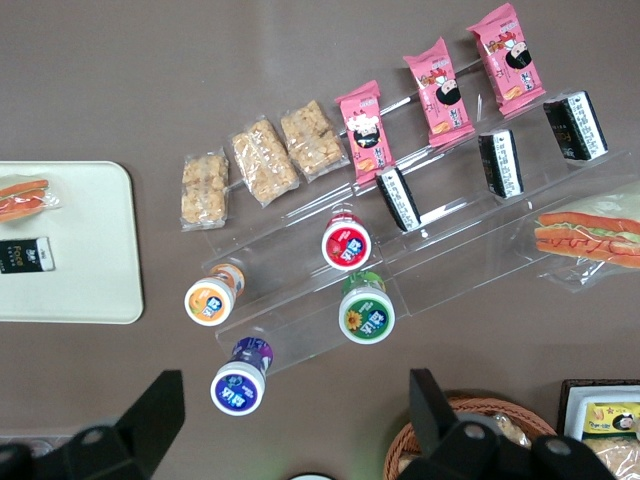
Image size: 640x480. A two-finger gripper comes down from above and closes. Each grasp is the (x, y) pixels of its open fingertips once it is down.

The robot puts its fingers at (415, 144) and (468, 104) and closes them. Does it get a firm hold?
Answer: Yes

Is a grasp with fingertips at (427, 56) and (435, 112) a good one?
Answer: No

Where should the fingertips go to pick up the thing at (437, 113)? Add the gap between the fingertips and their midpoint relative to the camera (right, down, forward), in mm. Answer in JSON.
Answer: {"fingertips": [[407, 120], [468, 95]], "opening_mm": 87, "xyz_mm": [153, -179, 518]}

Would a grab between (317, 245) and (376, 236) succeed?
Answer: Yes

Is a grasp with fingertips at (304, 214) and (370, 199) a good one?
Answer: No

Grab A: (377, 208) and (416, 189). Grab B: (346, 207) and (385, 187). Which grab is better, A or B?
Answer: A

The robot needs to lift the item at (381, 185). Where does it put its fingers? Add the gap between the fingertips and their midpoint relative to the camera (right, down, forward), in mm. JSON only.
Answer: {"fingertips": [[376, 206], [416, 188]], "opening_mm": 52, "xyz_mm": [87, -52, 469]}

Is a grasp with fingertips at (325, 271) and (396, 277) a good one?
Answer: No

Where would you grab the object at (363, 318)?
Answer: [[330, 311], [400, 303]]

